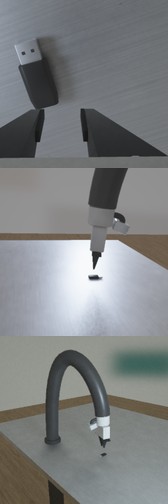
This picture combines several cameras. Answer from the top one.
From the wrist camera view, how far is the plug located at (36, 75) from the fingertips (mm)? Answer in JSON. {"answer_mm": 35}
